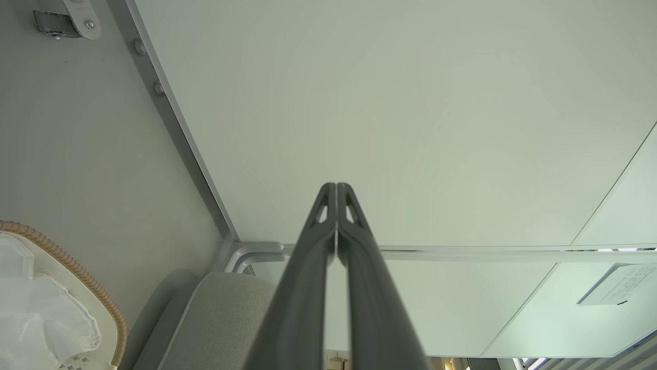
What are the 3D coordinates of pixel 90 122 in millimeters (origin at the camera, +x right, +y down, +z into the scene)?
(-459, -102, 457)

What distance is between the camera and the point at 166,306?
641mm

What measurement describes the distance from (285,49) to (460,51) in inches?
13.44

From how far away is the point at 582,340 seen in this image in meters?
1.184

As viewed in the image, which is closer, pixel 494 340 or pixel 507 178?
pixel 507 178

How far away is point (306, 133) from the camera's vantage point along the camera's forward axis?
615 mm

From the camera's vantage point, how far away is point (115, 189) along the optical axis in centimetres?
51.0

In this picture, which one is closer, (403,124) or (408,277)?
(403,124)

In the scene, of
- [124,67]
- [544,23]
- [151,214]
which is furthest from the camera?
[151,214]

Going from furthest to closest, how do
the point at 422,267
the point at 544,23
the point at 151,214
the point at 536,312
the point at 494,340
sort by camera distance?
the point at 494,340 → the point at 536,312 → the point at 422,267 → the point at 151,214 → the point at 544,23

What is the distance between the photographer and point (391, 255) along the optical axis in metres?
0.878

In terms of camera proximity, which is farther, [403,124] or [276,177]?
[276,177]

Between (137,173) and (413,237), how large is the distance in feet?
2.600

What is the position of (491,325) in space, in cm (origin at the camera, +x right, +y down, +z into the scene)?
(74.4, 68.8, 112.2)

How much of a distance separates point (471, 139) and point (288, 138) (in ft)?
1.440

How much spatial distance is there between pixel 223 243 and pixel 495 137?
36.51 inches

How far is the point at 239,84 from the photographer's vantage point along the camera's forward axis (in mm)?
550

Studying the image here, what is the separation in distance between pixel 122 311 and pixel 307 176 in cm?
51.8

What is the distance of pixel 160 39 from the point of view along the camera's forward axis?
50.3cm

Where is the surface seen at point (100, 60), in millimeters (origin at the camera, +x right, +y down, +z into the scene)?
(-458, -228, 474)

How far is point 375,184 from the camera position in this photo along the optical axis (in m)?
0.699

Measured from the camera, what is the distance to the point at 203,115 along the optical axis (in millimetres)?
603

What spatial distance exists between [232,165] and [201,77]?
0.239 m
